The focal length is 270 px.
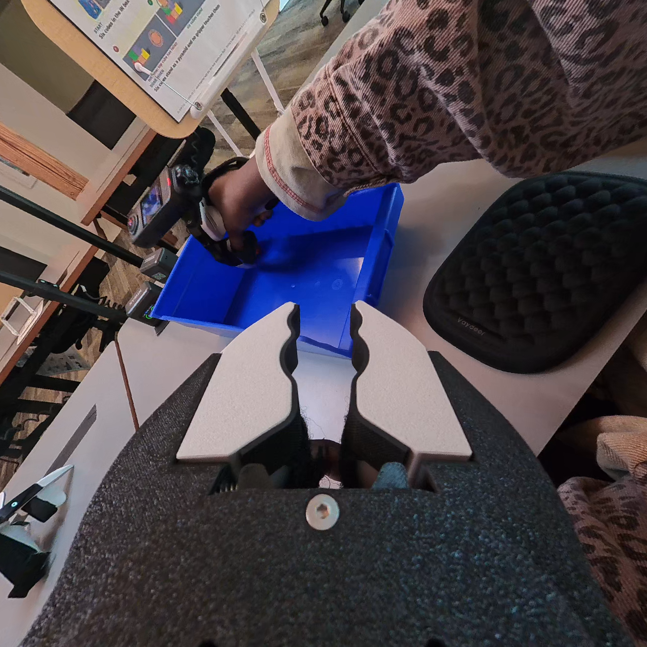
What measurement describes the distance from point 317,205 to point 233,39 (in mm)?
448

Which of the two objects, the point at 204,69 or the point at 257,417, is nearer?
the point at 257,417

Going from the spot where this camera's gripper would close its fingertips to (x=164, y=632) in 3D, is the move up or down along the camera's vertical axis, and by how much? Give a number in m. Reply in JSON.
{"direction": "down", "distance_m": 0.051}

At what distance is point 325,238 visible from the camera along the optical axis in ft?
1.31

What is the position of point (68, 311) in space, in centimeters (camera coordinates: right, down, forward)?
(-148.1, -7.1, 157.5)

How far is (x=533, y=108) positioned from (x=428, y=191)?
0.17 metres

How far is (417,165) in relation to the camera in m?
0.22

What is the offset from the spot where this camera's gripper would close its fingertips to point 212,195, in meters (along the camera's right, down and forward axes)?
(-0.135, -0.146, 0.183)

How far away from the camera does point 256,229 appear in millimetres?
462

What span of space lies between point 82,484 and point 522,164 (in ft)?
2.50

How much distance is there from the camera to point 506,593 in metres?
0.04

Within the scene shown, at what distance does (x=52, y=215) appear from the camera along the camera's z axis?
1.17 meters

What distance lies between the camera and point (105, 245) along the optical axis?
4.342ft

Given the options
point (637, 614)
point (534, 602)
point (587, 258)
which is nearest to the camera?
point (534, 602)

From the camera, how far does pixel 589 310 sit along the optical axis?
194 millimetres

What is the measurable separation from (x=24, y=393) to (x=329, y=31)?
496.8cm

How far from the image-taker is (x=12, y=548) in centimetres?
43.0

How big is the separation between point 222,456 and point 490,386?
0.23 metres

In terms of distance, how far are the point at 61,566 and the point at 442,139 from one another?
0.75 meters

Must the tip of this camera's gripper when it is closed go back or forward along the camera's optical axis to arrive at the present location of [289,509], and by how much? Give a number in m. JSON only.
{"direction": "back", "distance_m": 0.094}

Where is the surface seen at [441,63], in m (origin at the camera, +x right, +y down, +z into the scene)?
(0.065, -0.144, 0.150)

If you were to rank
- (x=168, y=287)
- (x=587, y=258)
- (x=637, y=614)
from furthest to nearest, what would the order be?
1. (x=168, y=287)
2. (x=587, y=258)
3. (x=637, y=614)

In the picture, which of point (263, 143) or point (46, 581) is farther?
point (46, 581)

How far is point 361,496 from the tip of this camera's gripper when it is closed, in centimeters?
10.2

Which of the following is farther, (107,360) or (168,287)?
(107,360)

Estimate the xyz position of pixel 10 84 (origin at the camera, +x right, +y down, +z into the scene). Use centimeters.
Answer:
(-436.4, -333.8, 379.0)

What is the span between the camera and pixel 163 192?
29.4 cm
